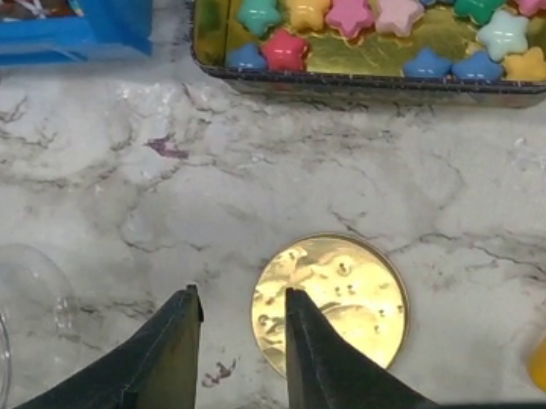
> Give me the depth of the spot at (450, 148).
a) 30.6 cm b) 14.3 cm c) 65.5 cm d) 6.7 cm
a
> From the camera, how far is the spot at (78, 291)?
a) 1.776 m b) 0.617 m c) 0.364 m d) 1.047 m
c
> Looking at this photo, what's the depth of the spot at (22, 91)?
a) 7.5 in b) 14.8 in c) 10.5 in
b
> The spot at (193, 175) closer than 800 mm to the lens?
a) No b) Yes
b
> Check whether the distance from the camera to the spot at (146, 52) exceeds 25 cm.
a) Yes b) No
a
